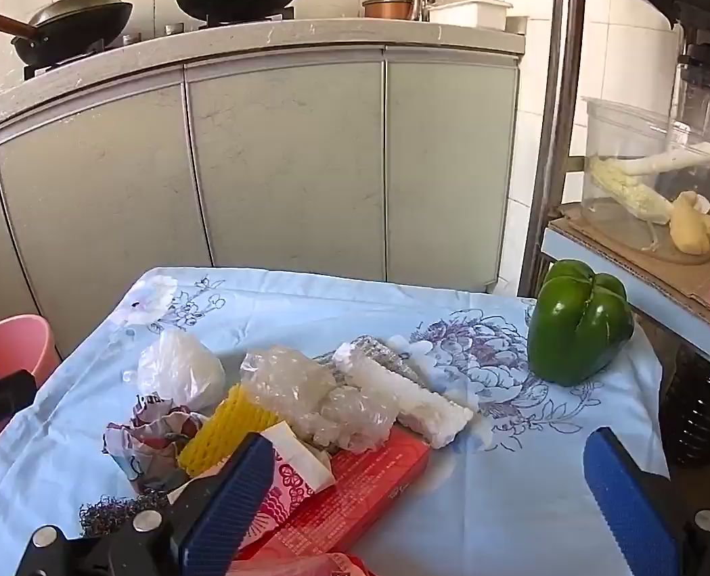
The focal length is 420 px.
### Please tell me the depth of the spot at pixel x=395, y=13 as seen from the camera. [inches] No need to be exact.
Maybe 42 in.

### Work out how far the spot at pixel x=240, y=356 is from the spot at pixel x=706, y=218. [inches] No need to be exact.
Around 21 in, point to point.

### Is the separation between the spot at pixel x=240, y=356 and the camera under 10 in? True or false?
False

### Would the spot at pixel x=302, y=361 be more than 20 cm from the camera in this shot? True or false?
True

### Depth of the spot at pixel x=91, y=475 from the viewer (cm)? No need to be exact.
Around 24 cm.

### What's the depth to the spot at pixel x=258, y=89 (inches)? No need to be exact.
It's roughly 27 in from the lens.

